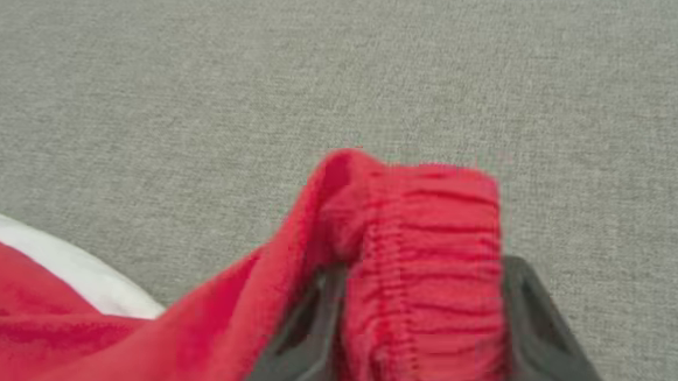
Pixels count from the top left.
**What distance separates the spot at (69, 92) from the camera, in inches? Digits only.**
10.4

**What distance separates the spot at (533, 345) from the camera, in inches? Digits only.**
3.2

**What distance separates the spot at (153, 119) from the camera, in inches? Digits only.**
9.5

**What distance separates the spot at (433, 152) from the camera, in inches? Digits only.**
7.9

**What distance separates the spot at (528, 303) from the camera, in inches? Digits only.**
3.5

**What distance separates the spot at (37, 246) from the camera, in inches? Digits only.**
7.4

